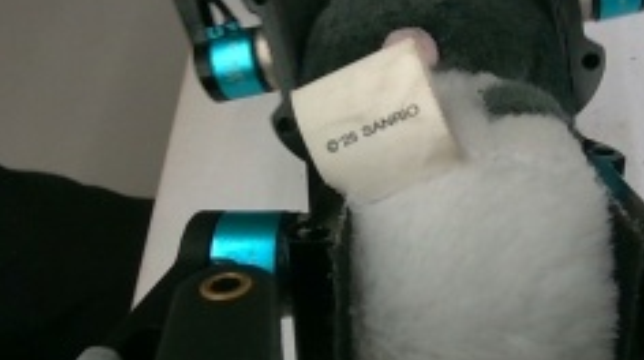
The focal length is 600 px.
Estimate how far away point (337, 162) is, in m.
0.084
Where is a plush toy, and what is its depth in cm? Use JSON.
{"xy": [481, 246], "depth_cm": 7.9}
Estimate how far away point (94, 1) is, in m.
1.261
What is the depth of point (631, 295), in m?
0.078
